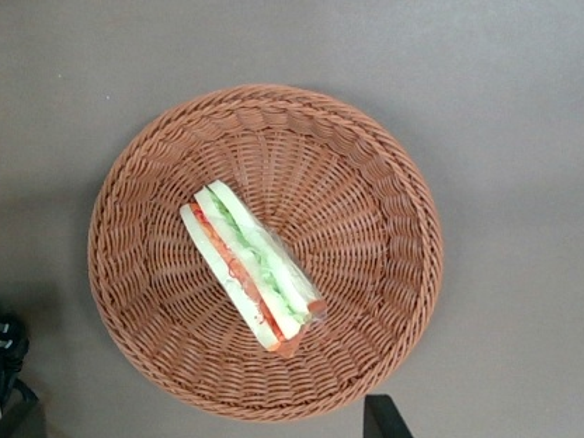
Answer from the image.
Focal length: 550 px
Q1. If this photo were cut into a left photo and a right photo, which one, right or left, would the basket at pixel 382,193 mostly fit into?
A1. right

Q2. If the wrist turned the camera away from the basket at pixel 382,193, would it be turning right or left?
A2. left

